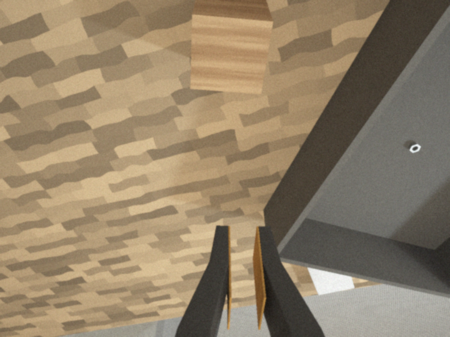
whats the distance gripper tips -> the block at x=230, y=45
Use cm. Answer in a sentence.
Measured from the fingertips, the block at x=230, y=45 is 16.9 cm away.
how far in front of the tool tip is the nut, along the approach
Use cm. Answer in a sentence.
Measured along the approach axis, the fingertips are short of the nut by 22.0 cm.
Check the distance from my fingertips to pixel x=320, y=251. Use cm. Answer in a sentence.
Pixel x=320, y=251 sits 31.0 cm from the gripper's fingertips.
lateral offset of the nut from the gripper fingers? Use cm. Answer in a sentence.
The TCP must translate sideways to align with the nut, by 19.4 cm right.
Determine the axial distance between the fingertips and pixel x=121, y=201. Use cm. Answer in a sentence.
The along-axis distance from the fingertips to pixel x=121, y=201 works out to 23.3 cm.
